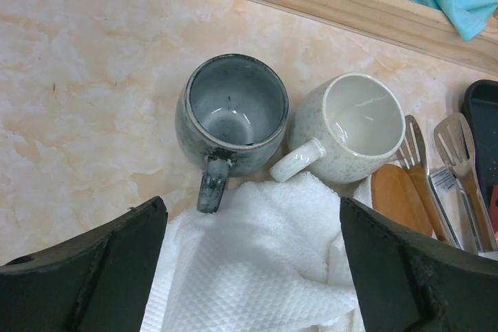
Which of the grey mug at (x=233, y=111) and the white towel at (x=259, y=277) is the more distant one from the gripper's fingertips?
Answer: the grey mug
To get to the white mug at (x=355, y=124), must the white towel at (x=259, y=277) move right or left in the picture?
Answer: right
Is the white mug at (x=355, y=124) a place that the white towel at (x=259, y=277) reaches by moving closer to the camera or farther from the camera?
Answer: farther
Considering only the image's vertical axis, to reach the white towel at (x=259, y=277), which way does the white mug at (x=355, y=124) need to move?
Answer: down
